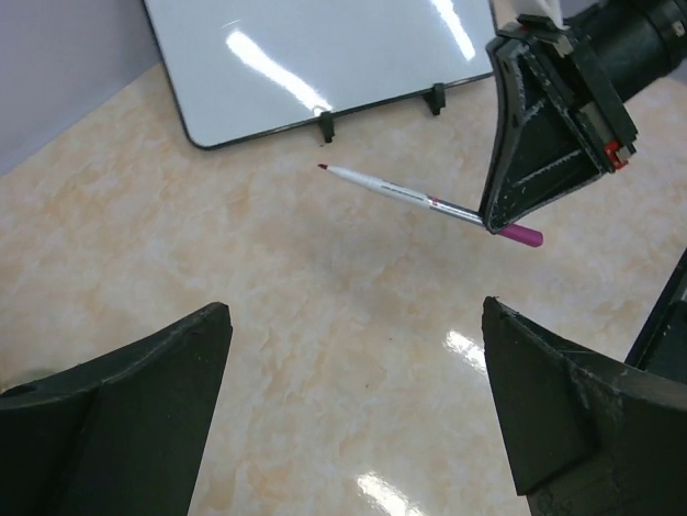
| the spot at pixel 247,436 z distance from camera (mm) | 417 |
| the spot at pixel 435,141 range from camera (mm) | 558 |
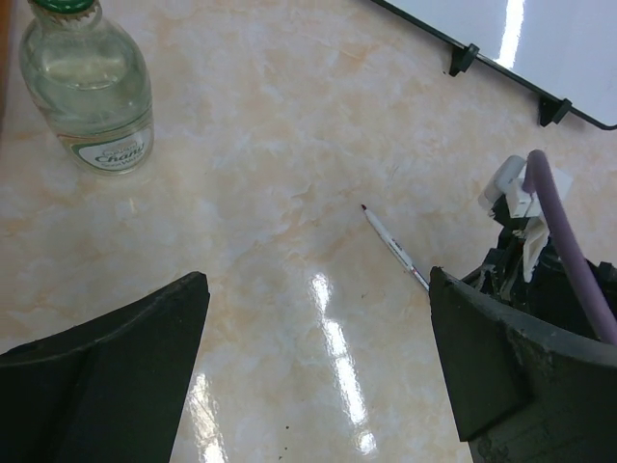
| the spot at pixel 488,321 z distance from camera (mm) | 99 |
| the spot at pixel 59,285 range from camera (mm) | 277 |
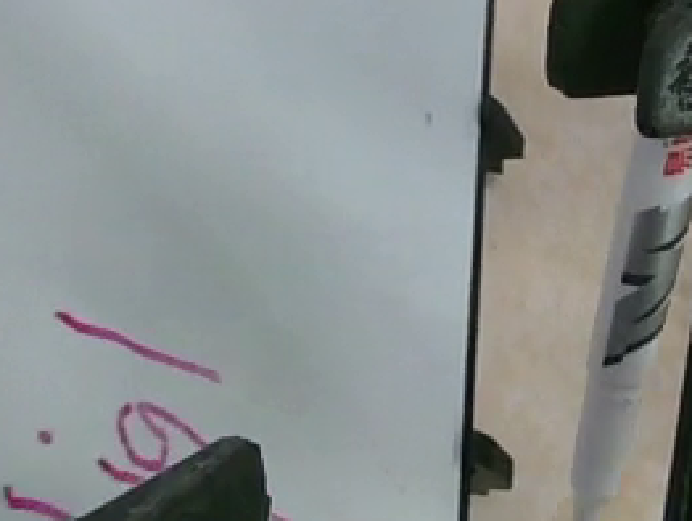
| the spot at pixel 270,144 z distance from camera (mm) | 334 |
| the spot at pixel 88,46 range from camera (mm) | 289 |
